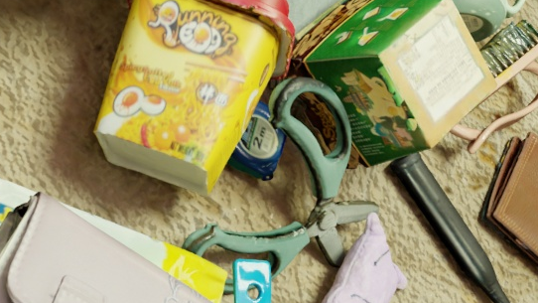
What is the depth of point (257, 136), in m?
0.66
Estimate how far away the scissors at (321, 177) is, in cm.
63.2
